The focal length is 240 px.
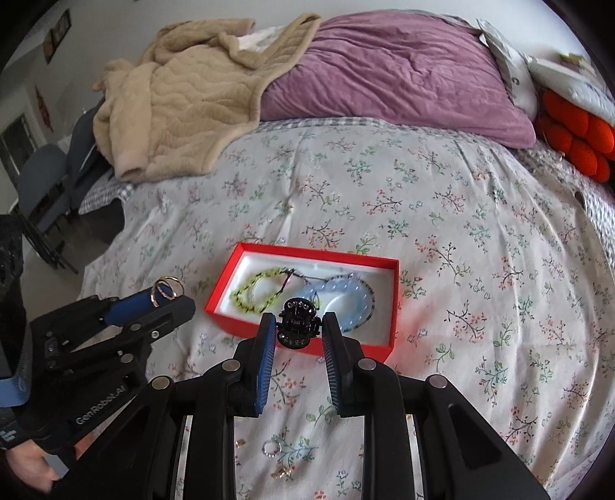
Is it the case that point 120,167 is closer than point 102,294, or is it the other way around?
point 102,294

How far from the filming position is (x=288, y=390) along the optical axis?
209mm

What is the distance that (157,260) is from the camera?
366mm

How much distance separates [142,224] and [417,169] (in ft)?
1.96

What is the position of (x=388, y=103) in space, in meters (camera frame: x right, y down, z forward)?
(0.217, -0.392, 0.465)

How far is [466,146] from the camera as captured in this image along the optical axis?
35.4 cm

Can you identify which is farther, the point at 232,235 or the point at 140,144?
the point at 140,144

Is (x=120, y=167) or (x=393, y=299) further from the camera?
(x=120, y=167)

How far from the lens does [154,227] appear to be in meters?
0.45

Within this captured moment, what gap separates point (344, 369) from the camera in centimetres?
7.6

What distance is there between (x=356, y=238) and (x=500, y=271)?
210 millimetres

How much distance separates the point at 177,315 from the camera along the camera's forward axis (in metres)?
0.14

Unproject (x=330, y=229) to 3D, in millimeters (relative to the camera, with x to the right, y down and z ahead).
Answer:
(41, -43, 327)

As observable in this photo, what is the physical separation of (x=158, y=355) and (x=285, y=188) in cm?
32.5

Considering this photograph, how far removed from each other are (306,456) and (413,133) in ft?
1.84

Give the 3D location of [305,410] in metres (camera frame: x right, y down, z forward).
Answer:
(0.004, 0.145, 0.196)

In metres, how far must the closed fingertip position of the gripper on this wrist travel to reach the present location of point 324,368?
0.12

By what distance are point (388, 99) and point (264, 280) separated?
535mm

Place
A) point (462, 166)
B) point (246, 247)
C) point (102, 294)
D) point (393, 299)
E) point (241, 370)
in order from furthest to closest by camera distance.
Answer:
point (102, 294) → point (462, 166) → point (246, 247) → point (393, 299) → point (241, 370)

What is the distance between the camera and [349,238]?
0.31m

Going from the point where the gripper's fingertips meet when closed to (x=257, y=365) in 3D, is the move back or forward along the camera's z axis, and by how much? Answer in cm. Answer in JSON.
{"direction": "back", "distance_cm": 5.0}

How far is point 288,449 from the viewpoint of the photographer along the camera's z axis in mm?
172

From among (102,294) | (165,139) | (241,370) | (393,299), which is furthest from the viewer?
(165,139)

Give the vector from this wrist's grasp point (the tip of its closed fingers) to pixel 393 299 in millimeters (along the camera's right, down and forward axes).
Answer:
(86, 0, 81)

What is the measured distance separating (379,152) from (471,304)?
292 mm

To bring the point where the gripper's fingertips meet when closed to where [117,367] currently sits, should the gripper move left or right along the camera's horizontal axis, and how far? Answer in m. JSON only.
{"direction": "left", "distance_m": 0.085}

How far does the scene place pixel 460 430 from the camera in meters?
0.04
